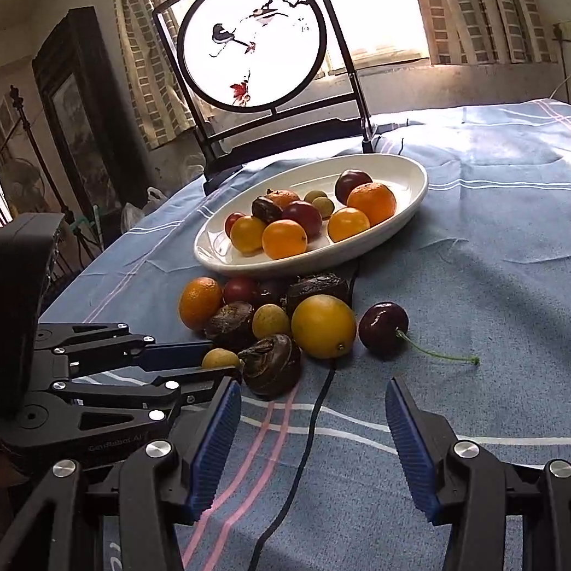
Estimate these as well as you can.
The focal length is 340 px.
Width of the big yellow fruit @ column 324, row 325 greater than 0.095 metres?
no

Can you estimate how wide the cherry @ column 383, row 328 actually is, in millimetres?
23 millimetres

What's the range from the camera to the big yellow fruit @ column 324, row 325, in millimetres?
189 millimetres

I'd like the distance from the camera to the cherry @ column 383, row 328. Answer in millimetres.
184 millimetres

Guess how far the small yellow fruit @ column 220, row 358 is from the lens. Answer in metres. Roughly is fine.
0.21 metres

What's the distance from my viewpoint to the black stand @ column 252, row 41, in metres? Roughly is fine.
0.50 metres

